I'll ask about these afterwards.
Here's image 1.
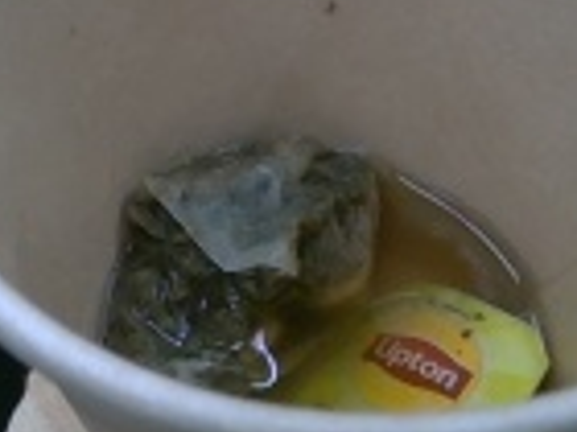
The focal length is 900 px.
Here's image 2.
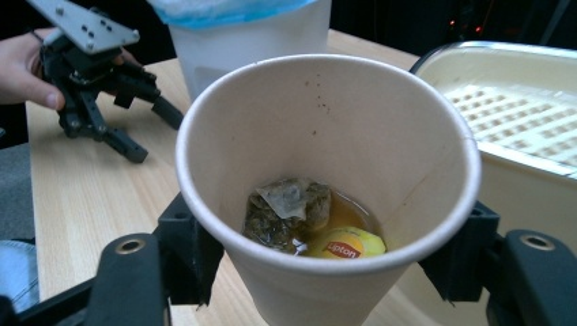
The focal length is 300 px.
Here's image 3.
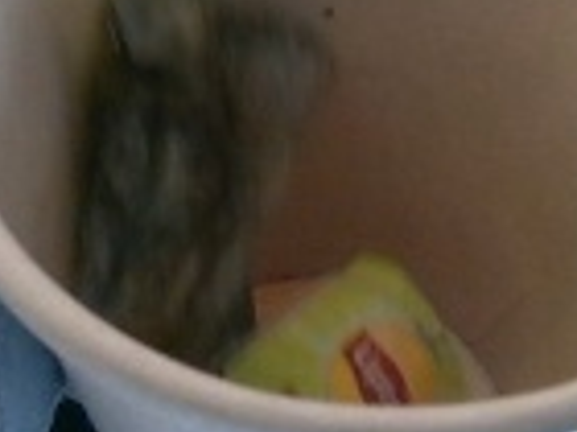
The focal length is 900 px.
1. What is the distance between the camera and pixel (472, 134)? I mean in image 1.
The camera sees pixel (472, 134) at a depth of 5 inches.
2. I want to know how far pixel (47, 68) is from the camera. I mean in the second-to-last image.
In camera coordinates, pixel (47, 68) has a depth of 11 inches.
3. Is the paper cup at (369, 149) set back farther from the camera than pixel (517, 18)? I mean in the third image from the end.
yes
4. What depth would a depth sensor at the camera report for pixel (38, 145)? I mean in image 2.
Along the camera's viewing axis, pixel (38, 145) is 14 inches out.
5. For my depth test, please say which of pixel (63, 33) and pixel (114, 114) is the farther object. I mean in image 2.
Of the two, pixel (63, 33) and pixel (114, 114), the farther is pixel (114, 114).
